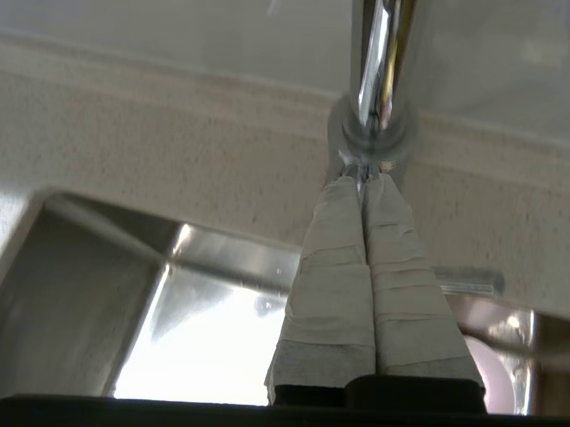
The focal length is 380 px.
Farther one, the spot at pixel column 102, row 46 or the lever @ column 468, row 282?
the spot at pixel column 102, row 46
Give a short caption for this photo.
Wrapped gripper fingers over a kitchen sink
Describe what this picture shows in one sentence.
A gripper with two tape-wrapped fingers points toward the base of a shiny metal faucet on a speckled beige counter, above a stainless steel sink.
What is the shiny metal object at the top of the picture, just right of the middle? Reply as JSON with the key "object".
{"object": "faucet"}
